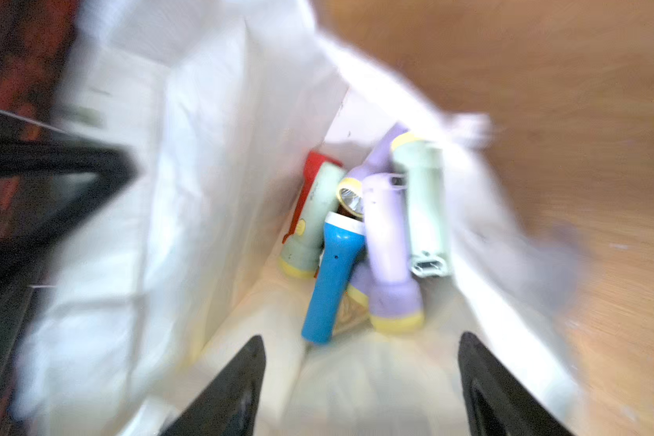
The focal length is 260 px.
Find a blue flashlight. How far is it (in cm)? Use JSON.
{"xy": [333, 275], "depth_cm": 25.2}
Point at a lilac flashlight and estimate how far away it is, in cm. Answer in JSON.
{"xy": [386, 242], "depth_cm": 21.8}
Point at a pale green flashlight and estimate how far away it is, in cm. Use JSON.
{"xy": [423, 201], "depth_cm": 22.3}
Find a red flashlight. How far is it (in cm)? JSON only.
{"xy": [315, 169], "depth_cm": 31.3}
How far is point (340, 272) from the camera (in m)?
0.25
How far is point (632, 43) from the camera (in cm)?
25.6
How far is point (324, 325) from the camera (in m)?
0.25
